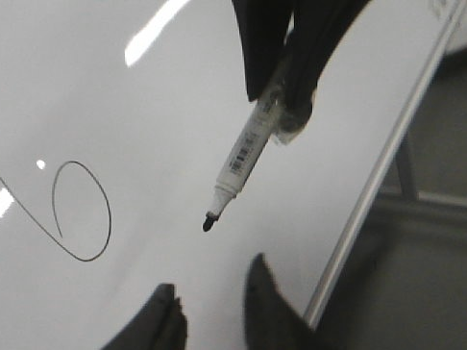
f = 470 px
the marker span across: 1.4cm
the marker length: 8.5cm
